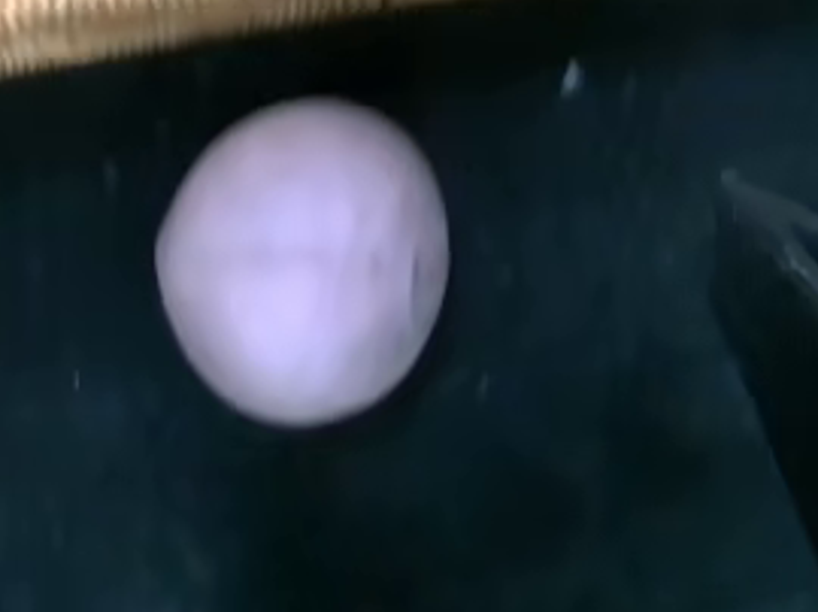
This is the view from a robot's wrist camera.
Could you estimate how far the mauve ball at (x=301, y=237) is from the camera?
Approx. 19.5 cm
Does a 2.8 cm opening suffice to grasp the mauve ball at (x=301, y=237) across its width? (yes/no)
No
